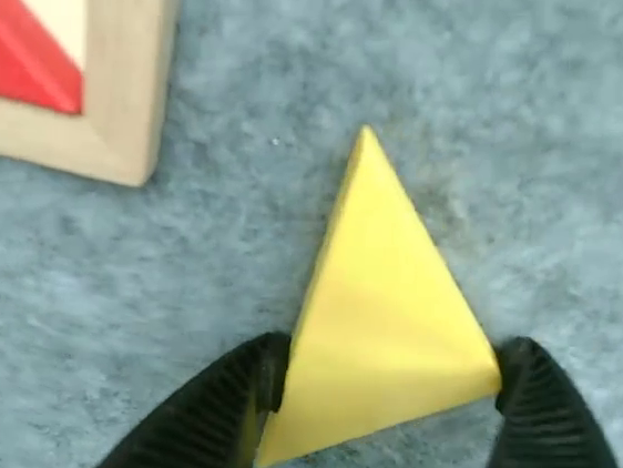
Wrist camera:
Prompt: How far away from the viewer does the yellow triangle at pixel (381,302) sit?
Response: 9.7 cm.

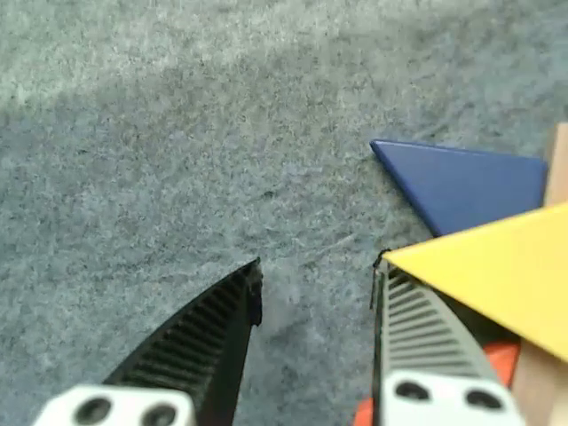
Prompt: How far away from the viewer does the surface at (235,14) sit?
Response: 14.7 cm.

